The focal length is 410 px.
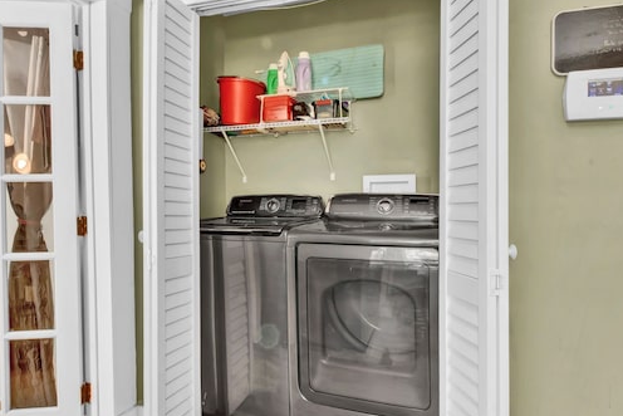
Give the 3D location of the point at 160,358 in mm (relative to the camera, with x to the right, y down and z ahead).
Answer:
(-632, 631, 1675)

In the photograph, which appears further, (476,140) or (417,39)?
(417,39)

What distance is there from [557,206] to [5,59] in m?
2.46

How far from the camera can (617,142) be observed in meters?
1.50

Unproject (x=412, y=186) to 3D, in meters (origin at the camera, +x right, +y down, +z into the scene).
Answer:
(0.55, -0.11, 2.23)

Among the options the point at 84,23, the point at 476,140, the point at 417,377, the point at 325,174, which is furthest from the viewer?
the point at 325,174

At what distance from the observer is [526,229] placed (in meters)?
1.58

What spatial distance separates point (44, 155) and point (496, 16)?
198cm

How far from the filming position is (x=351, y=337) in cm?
176

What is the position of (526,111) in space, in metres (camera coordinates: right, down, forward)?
(0.82, -0.37, 1.58)

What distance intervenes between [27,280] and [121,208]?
539 millimetres

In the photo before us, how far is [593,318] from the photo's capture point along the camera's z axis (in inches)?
59.3

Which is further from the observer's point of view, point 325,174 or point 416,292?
point 325,174

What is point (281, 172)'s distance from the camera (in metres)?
2.51

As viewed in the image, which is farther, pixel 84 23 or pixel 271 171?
pixel 271 171

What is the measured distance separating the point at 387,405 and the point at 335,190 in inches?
46.6

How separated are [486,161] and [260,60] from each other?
169 centimetres

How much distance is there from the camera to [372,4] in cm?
233

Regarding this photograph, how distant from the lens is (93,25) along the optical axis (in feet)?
6.43

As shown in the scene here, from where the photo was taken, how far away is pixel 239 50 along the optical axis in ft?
8.53

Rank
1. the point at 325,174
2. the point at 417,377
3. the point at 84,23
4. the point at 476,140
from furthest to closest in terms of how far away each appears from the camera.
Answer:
1. the point at 325,174
2. the point at 84,23
3. the point at 417,377
4. the point at 476,140

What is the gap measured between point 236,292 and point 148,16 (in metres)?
1.27

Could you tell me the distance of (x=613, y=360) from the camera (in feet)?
4.87
